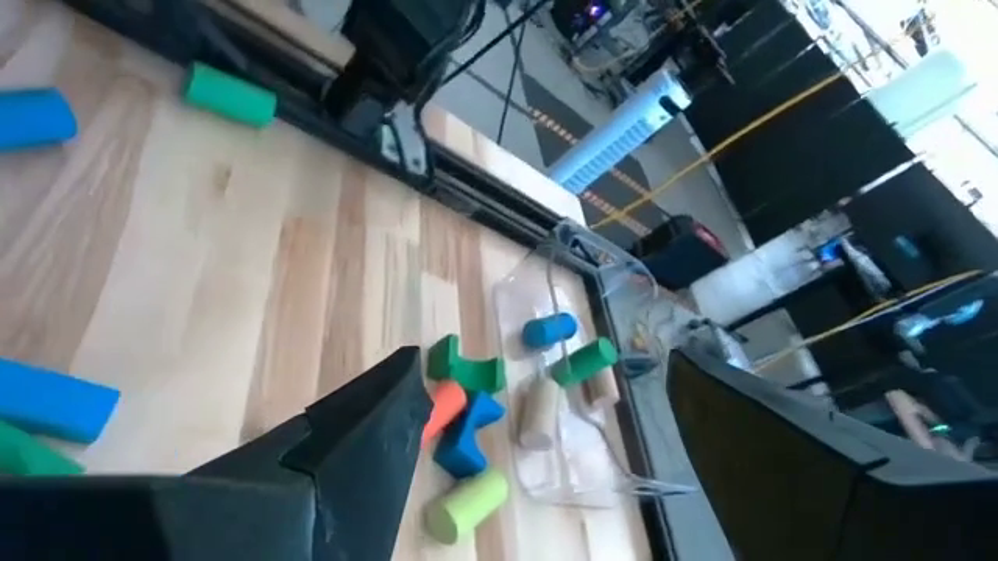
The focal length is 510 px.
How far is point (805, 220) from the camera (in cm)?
364.1
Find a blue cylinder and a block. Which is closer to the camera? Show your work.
Blue cylinder: at (36, 111), depth ~ 28.1 cm
Block: at (459, 457), depth ~ 37.1 cm
Compare the depths: 28.1 < 37.1
Answer: blue cylinder
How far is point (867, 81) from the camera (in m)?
3.632
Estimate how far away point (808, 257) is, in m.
3.578
